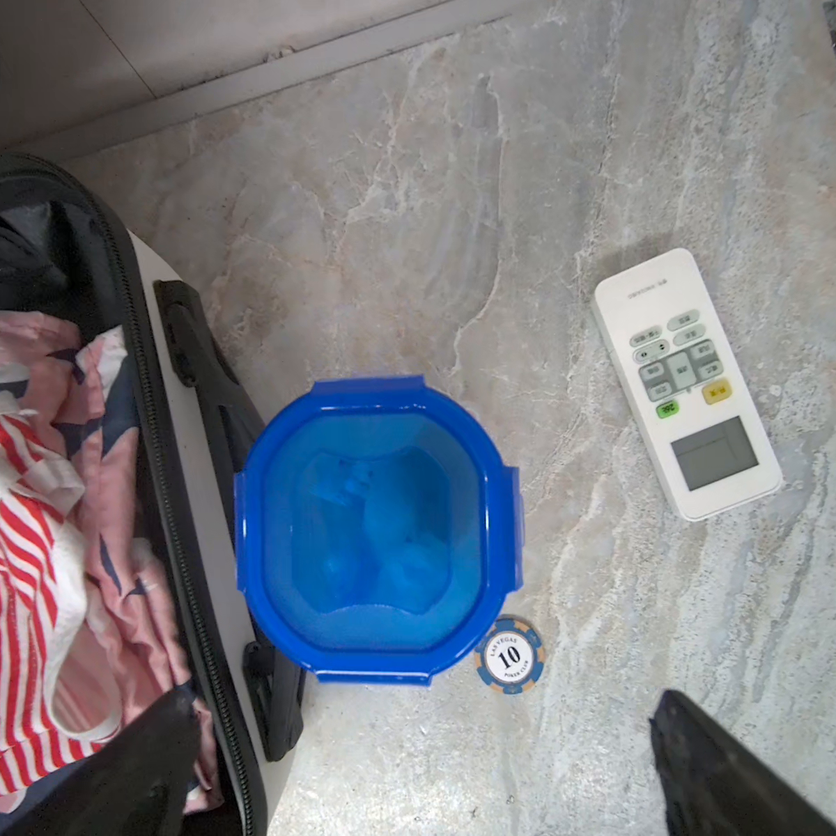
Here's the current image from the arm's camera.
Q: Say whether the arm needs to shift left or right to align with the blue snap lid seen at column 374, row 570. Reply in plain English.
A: In this image, the blue snap lid seen at column 374, row 570 sits on the gripper's left.
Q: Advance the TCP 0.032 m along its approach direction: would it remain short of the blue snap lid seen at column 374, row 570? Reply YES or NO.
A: YES
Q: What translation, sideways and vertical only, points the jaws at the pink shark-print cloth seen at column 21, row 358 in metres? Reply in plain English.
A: Centering the claw on the pink shark-print cloth seen at column 21, row 358 means moving it 0.186 m to the left and 0.022 m up.
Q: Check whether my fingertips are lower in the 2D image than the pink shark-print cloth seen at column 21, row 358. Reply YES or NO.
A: YES.
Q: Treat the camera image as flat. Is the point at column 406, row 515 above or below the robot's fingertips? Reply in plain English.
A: In the camera image, the point at column 406, row 515 is above the robot's fingertips.
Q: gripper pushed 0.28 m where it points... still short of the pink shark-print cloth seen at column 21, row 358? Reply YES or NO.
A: NO
